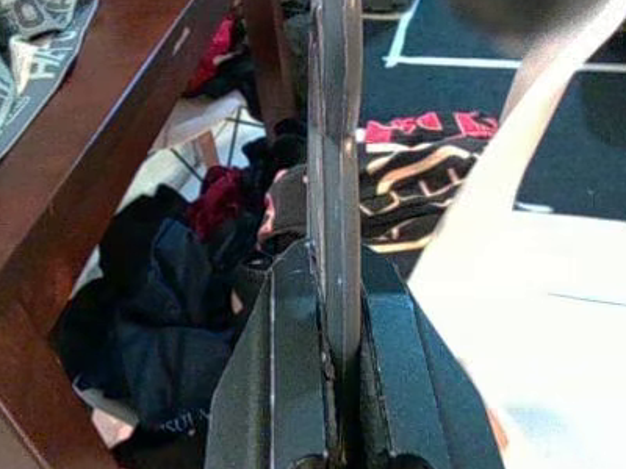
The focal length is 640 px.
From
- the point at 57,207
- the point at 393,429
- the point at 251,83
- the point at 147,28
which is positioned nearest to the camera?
the point at 393,429

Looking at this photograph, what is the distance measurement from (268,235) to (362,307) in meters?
0.384

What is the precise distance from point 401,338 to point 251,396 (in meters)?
0.020

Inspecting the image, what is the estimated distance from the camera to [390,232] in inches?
16.15

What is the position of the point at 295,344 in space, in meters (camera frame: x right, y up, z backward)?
(-0.002, -0.013, -0.080)

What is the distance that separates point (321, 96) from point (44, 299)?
0.268 metres

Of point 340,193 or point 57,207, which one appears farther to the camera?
point 57,207

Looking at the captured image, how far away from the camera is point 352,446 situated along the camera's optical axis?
7.9 cm

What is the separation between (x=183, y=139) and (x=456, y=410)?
0.984 m

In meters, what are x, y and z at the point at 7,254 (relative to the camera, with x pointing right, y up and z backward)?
(-0.137, -0.009, -0.281)

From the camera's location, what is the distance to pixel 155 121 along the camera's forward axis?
428 millimetres

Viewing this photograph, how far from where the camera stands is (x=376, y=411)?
7.3 centimetres

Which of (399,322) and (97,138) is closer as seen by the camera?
(399,322)

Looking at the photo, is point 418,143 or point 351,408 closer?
point 351,408

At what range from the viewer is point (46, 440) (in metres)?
0.325

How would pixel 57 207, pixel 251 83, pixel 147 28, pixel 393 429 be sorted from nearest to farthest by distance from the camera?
1. pixel 393 429
2. pixel 57 207
3. pixel 147 28
4. pixel 251 83

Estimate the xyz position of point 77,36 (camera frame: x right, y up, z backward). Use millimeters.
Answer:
(-174, 146, -454)

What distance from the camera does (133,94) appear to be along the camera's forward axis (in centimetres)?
39.2

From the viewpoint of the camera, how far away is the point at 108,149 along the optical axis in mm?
363

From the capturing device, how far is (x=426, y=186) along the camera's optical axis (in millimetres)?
419

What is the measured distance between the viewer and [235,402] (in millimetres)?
76

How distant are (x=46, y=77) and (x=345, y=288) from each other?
1.249 ft
